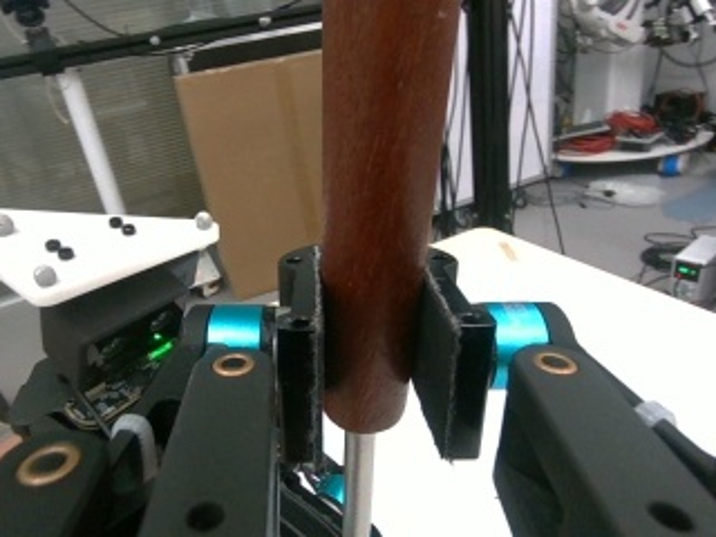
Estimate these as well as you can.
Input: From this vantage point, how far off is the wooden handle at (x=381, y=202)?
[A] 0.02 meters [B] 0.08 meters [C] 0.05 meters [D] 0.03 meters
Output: B
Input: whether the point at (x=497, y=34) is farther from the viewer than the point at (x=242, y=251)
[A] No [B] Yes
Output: A
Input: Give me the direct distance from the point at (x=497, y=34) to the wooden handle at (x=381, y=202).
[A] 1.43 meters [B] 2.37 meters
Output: A
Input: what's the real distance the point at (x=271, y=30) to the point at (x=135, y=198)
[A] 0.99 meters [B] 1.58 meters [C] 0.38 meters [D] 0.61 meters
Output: B
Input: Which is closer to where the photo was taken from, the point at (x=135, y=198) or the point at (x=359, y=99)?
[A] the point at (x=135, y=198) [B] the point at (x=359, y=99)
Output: B
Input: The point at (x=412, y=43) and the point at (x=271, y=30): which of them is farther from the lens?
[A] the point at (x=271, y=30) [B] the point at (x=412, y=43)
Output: A
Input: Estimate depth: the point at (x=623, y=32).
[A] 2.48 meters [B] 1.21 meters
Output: A
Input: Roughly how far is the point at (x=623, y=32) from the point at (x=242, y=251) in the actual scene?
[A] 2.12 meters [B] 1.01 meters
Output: A
